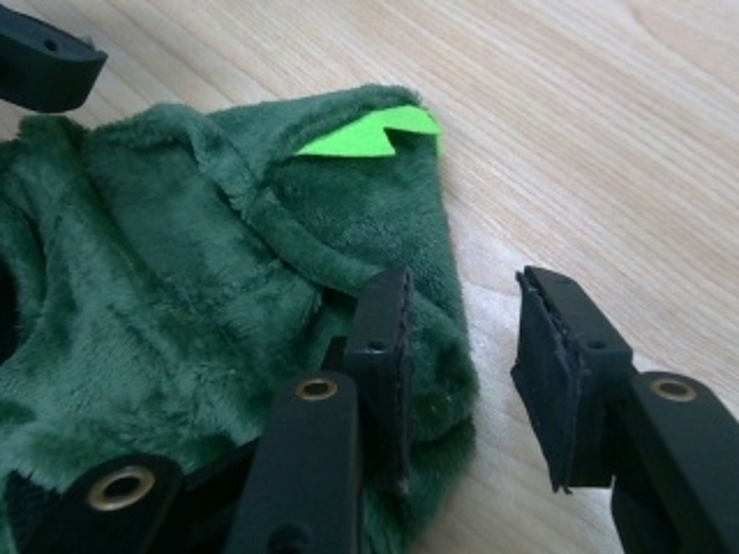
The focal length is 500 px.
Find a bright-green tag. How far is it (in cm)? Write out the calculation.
Pixel: (359, 141)
Edges: (298, 150), (434, 123)
Apparent size = √((434 − 298)² + (150 − 123)²) = 139 px
Real size ≈ 3.7 cm
Depth = focal length × real size ÷ apparent size = 500 × 3.7 ÷ 139 = 13.3 cm
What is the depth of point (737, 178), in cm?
14.1
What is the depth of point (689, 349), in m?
0.126
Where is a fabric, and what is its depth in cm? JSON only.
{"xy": [185, 245], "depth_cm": 14.2}
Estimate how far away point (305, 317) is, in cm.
11.3
